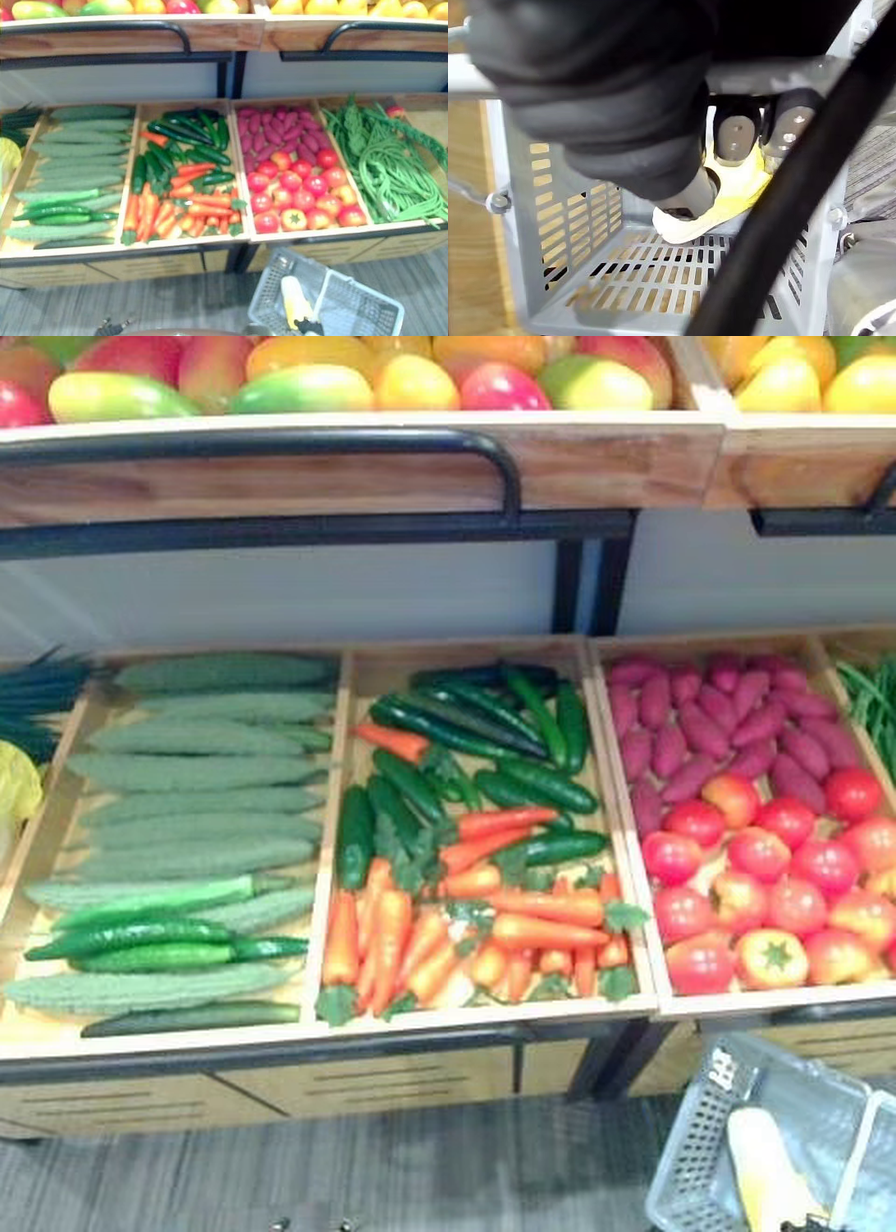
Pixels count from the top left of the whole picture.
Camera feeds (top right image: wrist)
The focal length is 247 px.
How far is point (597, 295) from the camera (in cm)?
27.7
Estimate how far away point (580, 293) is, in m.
0.28
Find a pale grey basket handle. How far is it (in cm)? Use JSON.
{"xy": [451, 74], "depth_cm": 8.7}
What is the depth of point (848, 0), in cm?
6.2
